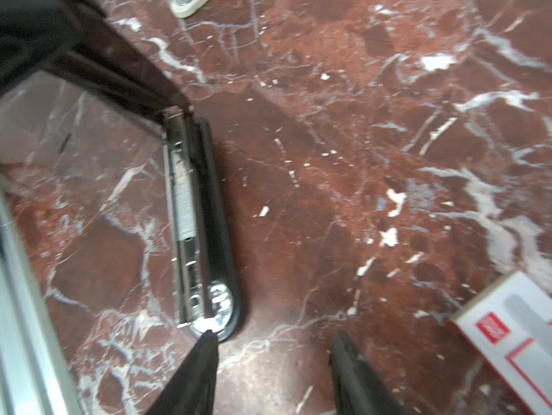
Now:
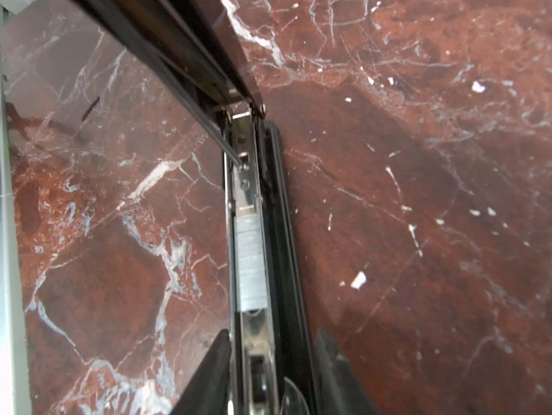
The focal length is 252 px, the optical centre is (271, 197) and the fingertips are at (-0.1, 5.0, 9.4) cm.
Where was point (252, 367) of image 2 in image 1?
[189, 271]
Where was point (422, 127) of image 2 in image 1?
[294, 108]
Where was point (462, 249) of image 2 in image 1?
[319, 177]
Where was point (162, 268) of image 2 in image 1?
[140, 240]
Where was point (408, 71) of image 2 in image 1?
[285, 73]
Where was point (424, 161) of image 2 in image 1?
[296, 129]
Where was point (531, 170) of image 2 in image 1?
[353, 122]
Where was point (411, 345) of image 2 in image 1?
[294, 238]
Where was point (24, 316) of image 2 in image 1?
[44, 301]
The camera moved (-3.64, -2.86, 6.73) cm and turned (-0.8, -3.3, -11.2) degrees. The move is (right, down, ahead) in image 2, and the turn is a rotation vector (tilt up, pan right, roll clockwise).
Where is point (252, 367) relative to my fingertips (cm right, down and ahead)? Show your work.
Same point in image 1: (189, 271)
Lens distortion: small
Corrected for the turn = (189, 271) rotated by (0.8, 3.3, 11.2) degrees = (193, 250)
Shift in y = 250 - 367 = -117 px
Pixels from centre = 250 - 197 = 53 px
Depth = (focal length * move down - pixels from centre * move ahead) / shift = (252 * (-2.86) - 53 * 6.73) / (-117) = (-720.72 - 356.69) / (-117) = -1077.41 / (-117) = 9.2 cm
Right of the camera: about -0.7 cm
Down from the camera: about 5.8 cm
From the fingertips = (right, down, depth) - fingertips = (-0.7, 5.8, 9.2) - (-0.1, 5.0, 9.4) = (-0.6, 0.8, -0.2) cm
If I closed now, would that point be between the fingertips? yes
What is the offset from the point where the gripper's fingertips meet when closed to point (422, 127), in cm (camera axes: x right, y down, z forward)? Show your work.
Same point in image 1: (294, 108)
Lens distortion: small
Corrected for the turn = (294, 108) rotated by (0.8, 3.3, 11.2) degrees = (326, 111)
Shift in x = 326 - 422 = -96 px
Pixels from centre = 326 - 271 = 55 px
Depth = (focal length * move right - pixels from centre * move ahead) / shift = (252 * (-3.64) - 55 * 6.73) / (-96) = (-917.28 - 370.15) / (-96) = -1287.43 / (-96) = 13.4 cm
Right of the camera: about 8.1 cm
Down from the camera: about -3.5 cm
From the fingertips = (right, down, depth) - fingertips = (8.1, -3.5, 13.4) - (-0.1, 5.0, 9.4) = (8.2, -8.5, 4.0) cm
If I closed now, would that point be between the fingertips? no
